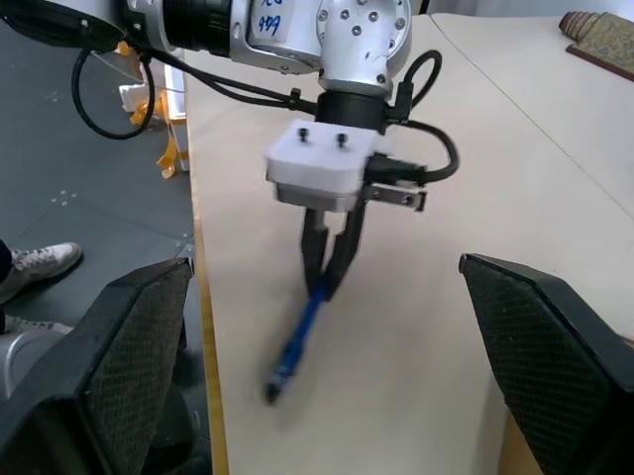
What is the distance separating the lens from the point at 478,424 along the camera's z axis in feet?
0.756

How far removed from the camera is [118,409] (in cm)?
6.2

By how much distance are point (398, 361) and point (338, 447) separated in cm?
6.5

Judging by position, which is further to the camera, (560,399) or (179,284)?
(179,284)

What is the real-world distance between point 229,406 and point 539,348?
0.195 metres

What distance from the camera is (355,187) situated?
186mm

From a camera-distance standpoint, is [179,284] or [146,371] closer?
[146,371]

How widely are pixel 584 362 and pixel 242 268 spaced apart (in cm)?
24.7

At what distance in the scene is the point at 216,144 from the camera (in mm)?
377

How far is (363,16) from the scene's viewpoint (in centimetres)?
21.9

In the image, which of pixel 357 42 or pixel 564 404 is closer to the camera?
pixel 564 404

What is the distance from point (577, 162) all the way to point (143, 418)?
48.4cm

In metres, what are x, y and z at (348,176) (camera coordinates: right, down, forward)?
(0.017, -0.027, 0.180)

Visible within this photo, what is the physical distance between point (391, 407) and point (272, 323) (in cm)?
9.1

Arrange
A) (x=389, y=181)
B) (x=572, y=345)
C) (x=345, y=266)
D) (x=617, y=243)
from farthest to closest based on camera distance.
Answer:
(x=617, y=243), (x=345, y=266), (x=389, y=181), (x=572, y=345)

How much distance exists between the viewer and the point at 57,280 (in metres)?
1.140

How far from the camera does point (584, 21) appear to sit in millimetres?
614

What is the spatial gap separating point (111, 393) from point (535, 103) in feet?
1.861

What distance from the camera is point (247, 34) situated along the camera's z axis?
23.9cm

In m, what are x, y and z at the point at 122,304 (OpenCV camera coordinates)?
(-0.034, 0.012, 0.070)

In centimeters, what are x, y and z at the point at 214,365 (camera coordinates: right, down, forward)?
(-6.0, 8.0, 24.2)

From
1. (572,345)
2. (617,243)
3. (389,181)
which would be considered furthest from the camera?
(617,243)

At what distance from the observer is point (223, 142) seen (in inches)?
14.97
